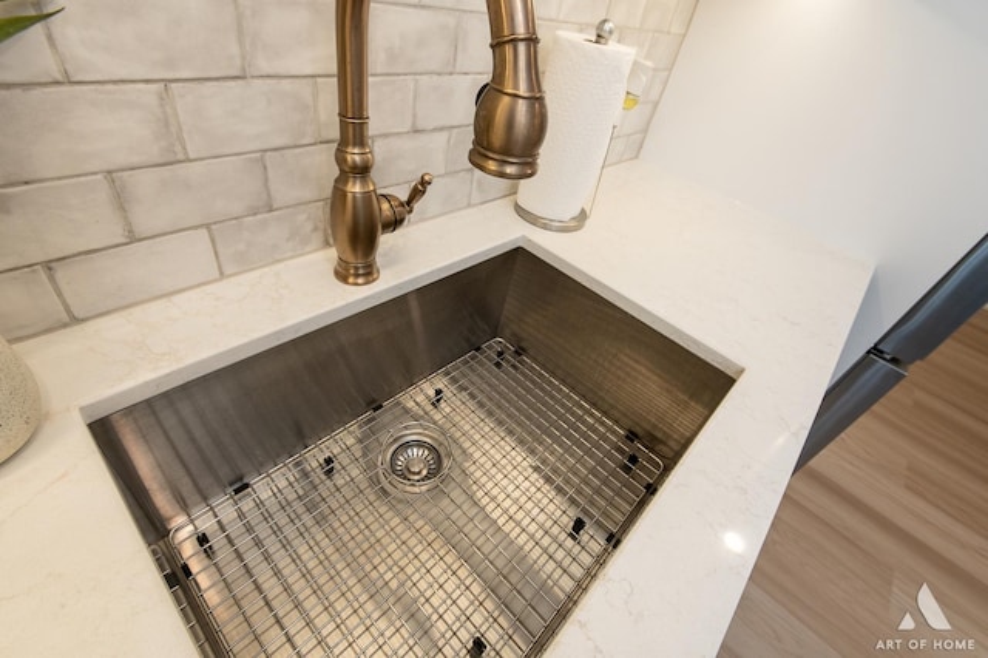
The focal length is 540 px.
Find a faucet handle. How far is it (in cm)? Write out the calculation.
Location: (402, 207)
Edges: (382, 224), (431, 175)
Span in pixels = √((431 − 382)² + (224 − 175)²) = 69 px
Actual span ≈ 8.2 cm
Distance from the camera = focal length × actual span ÷ span in pixels = 540 × 8.2 ÷ 69 = 64.2 cm
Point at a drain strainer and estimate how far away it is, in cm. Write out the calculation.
Location: (416, 457)
Edges: (385, 478), (445, 434)
Span in pixels = √((445 − 385)² + (478 − 434)²) = 74 px
Actual span ≈ 10.2 cm
Distance from the camera = focal length × actual span ÷ span in pixels = 540 × 10.2 ÷ 74 = 74.4 cm
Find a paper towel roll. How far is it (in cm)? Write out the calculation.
Location: (575, 128)
Edges: (550, 229), (596, 44)
Span in pixels = √((596 − 550)² + (229 − 44)²) = 191 px
Actual span ≈ 27.0 cm
Distance from the camera = focal length × actual span ÷ span in pixels = 540 × 27.0 ÷ 191 = 76.3 cm
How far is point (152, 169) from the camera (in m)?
0.511
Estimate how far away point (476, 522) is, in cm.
67.6
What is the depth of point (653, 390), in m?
0.746
